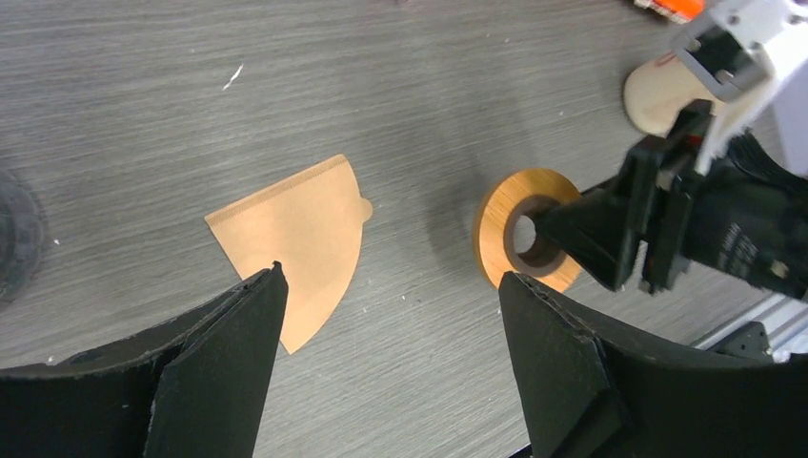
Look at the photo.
Should the TCP slide left or right to align with the round wooden collar @ (536, 188)?
=> Measured against the claw, the round wooden collar @ (536, 188) lies right.
The round wooden collar @ (536, 188): still ahead of the fingertips after they advance 6.6 centimetres in the direction they face? Answer yes or no.
=> Yes.
